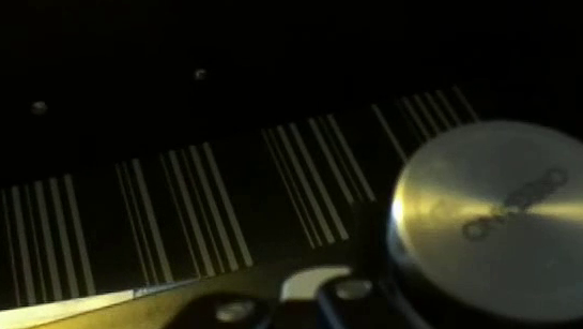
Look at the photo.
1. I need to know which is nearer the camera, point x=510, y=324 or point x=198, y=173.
point x=510, y=324
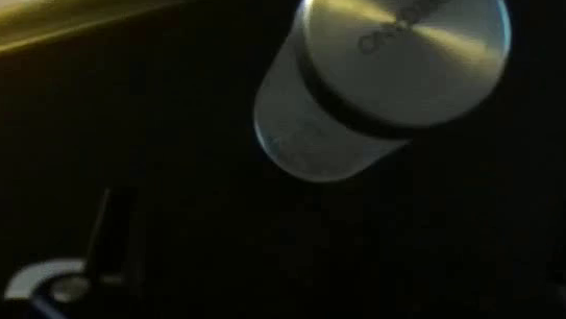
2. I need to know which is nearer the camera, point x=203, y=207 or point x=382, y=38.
point x=382, y=38
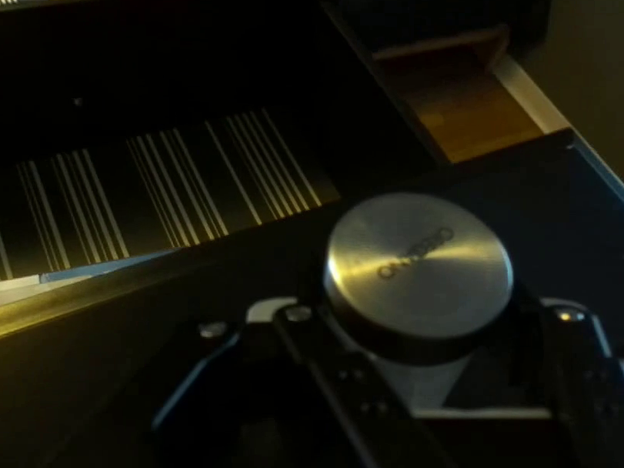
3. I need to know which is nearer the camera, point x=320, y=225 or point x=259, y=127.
point x=320, y=225
